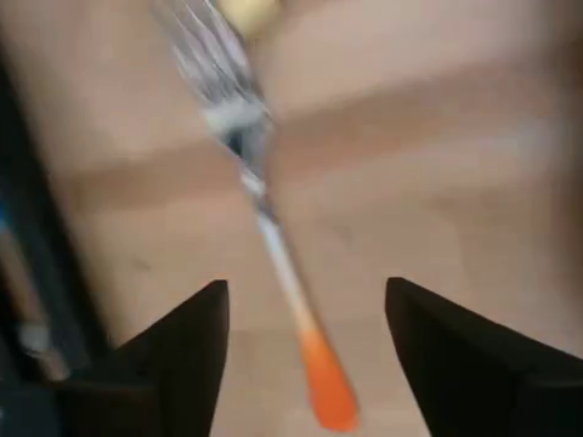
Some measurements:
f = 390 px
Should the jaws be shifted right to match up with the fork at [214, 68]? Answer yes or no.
no
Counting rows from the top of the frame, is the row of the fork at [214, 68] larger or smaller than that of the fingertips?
smaller
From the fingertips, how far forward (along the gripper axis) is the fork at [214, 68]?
approximately 3.5 inches
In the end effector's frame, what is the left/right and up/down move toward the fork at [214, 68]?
left by 1.3 inches, then up by 2.4 inches
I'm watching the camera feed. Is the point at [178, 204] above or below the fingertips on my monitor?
above
